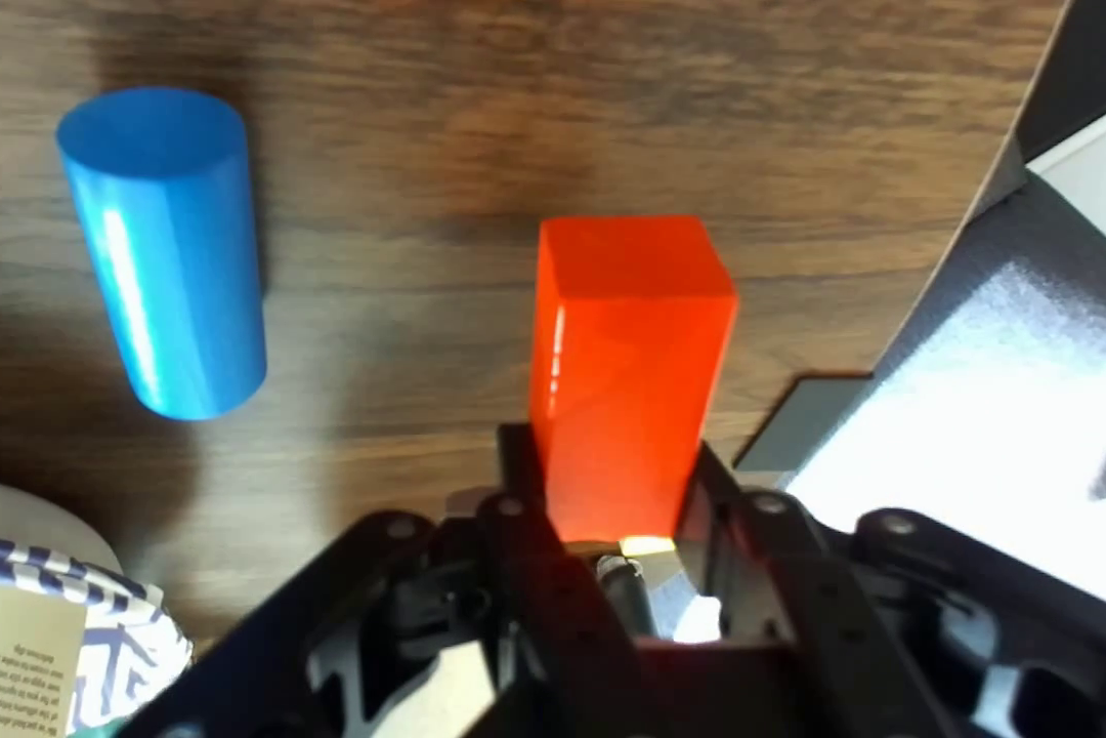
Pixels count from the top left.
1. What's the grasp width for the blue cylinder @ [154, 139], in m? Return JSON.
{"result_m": 0.028}
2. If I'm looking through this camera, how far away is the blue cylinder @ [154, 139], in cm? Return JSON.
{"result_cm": 12.3}
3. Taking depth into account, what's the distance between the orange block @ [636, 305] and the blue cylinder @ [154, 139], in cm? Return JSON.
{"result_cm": 8.3}
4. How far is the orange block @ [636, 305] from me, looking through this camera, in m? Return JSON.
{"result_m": 0.117}
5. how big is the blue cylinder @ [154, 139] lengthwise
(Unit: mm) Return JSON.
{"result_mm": 64}
